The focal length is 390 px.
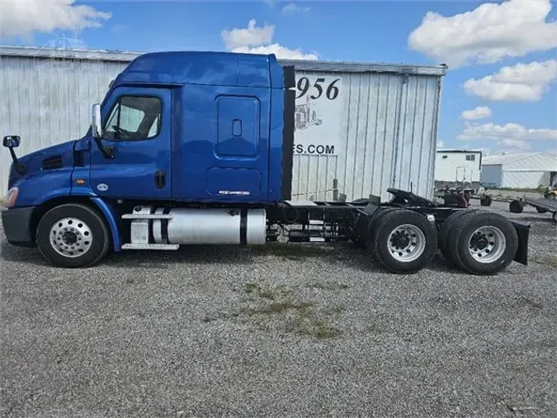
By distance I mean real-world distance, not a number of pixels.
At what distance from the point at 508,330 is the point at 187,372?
330 cm

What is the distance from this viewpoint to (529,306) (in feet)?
16.0

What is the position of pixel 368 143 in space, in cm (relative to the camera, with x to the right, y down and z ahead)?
(256, -187, 1120)

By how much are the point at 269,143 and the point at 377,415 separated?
4057 millimetres

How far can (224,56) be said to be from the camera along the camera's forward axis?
591cm

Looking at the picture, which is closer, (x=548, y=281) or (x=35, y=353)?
(x=35, y=353)

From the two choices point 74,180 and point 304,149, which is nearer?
point 74,180

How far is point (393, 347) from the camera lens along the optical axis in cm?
367

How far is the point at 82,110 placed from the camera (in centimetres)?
1104

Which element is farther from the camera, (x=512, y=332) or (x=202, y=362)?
(x=512, y=332)

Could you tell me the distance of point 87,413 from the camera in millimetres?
2621

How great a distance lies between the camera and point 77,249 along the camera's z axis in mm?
5797

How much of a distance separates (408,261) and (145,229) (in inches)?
159

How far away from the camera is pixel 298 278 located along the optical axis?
5719 mm

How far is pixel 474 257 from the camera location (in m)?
6.16

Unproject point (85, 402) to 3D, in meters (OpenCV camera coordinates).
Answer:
(-1.34, 1.34, 2.72)

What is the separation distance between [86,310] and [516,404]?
4.14 m

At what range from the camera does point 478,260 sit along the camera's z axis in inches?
242

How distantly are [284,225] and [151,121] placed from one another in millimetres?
2756

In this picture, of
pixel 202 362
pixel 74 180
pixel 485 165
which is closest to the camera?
pixel 202 362

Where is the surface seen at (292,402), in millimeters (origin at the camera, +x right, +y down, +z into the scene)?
(100, 1373, 2789)

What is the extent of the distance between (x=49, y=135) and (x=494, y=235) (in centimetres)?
1128

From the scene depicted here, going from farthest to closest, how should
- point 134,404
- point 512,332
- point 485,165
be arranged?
point 485,165, point 512,332, point 134,404
